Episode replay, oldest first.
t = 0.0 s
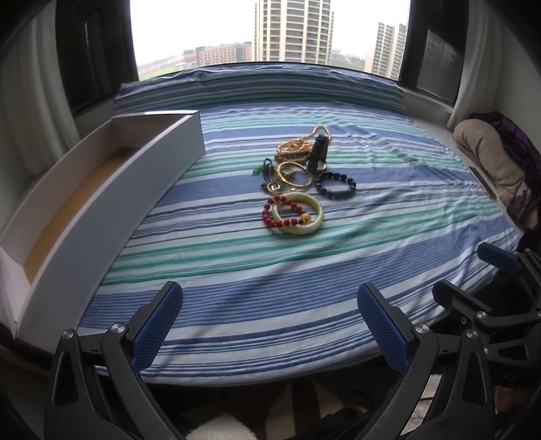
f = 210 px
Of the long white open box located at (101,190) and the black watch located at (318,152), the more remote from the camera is the black watch.
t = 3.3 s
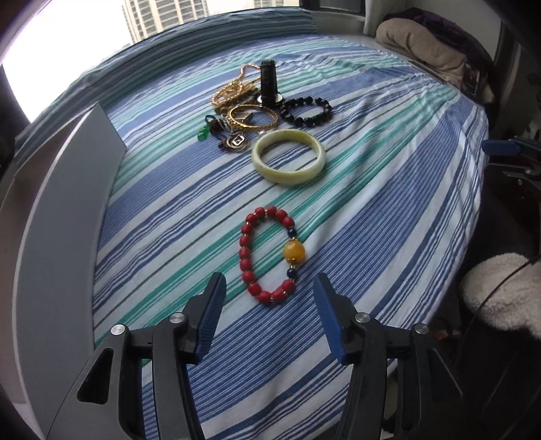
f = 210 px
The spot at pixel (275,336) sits 134 mm from the camera.
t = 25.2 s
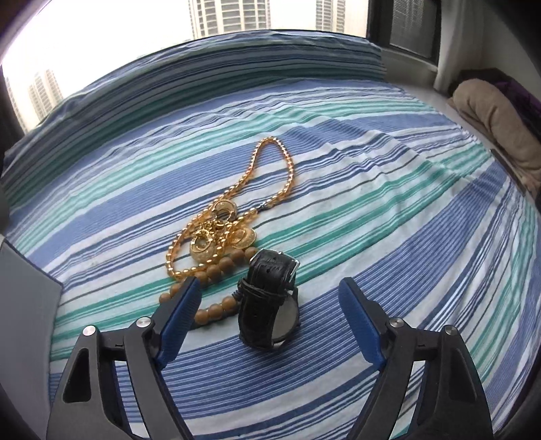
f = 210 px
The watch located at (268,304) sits 82 mm from the camera.
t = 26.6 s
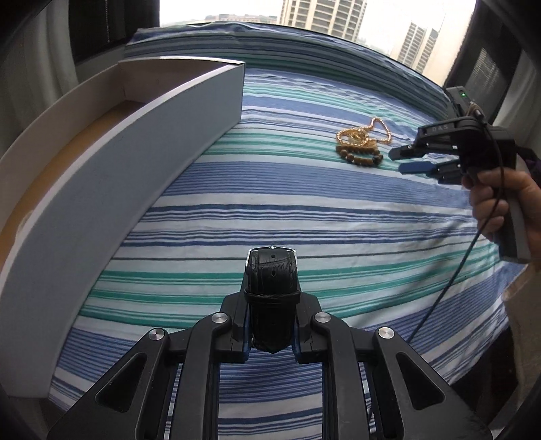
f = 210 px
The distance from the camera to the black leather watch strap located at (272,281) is 72 mm.
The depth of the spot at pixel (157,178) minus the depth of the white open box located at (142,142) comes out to 42 mm.
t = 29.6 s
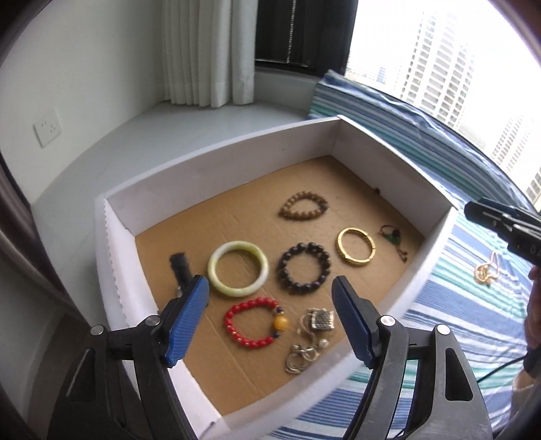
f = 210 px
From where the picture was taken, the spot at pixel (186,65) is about 503 mm away.
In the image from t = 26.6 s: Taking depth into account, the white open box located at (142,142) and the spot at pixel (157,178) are 48 mm apart.
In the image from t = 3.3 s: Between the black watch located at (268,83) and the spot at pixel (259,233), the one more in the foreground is the spot at pixel (259,233).
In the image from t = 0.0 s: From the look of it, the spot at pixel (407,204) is 336 mm from the camera.
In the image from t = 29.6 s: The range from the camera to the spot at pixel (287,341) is 210 mm.
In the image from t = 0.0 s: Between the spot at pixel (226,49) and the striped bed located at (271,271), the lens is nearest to the striped bed located at (271,271).
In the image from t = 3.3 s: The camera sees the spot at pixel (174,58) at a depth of 415 mm.
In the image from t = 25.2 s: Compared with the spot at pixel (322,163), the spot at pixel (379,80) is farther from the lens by 240 mm.
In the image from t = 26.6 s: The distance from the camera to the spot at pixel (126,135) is 125 mm.
